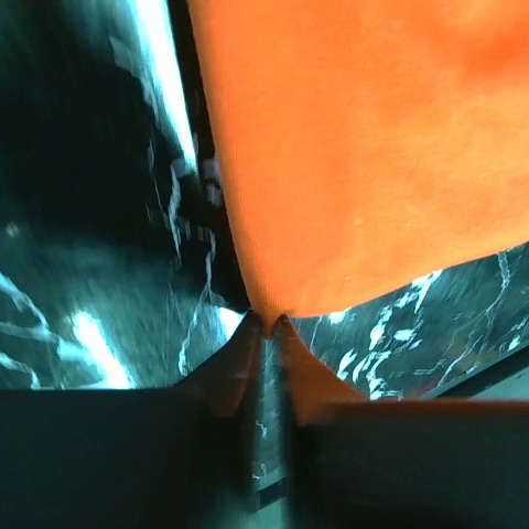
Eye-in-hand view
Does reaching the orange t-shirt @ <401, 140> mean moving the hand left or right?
right
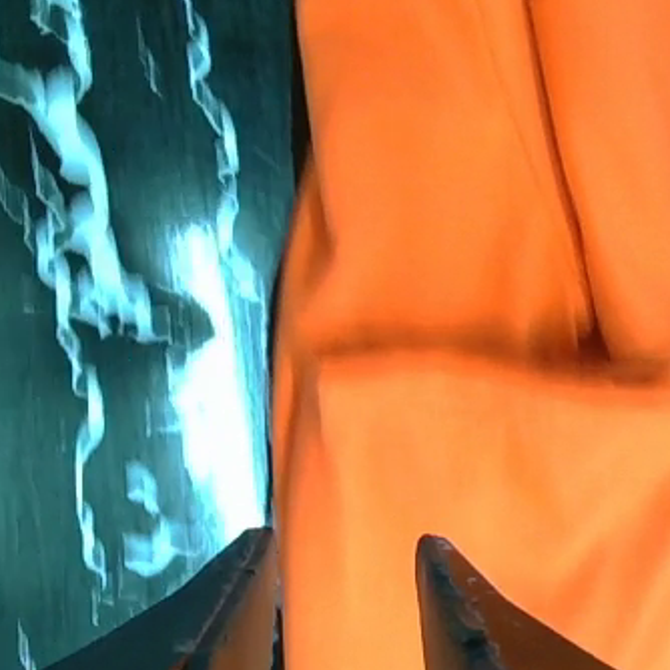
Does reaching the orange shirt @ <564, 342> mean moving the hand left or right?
right
